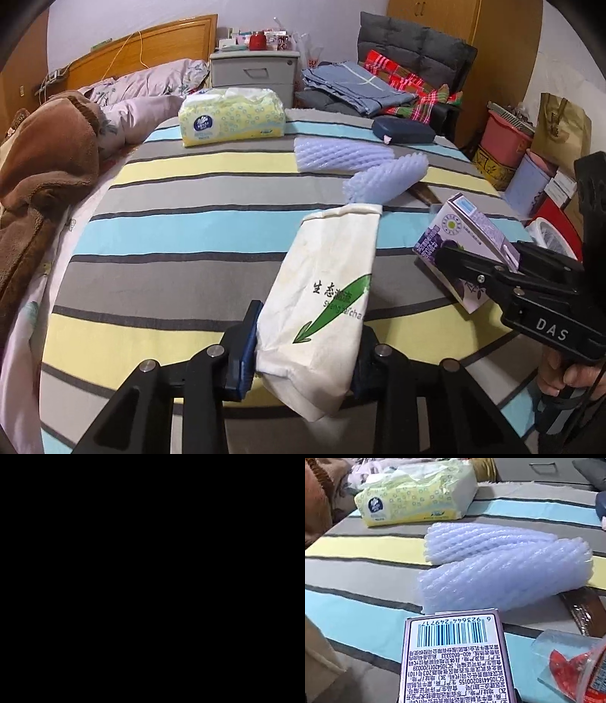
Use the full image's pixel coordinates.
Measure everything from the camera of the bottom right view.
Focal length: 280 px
The distance from the camera to the red label at (587, 673) is 0.102 m.
The z-distance from the camera to pixel (587, 624) is 0.161 m.
The depth of pixel (310, 503) is 0.575 m.
Looking at pixel (411, 611) and the brown flat wrapper at (590, 610), what sits nearer the lens is the brown flat wrapper at (590, 610).
Depth comparison of pixel (309, 543) and pixel (358, 560): the farther is pixel (309, 543).
The camera is separated from pixel (398, 579) by 0.247 m.
Along the camera's viewing axis, pixel (576, 596) is 0.178 m out.
The red label at (587, 673) and the brown flat wrapper at (590, 610) sit about 0.075 m from each other.
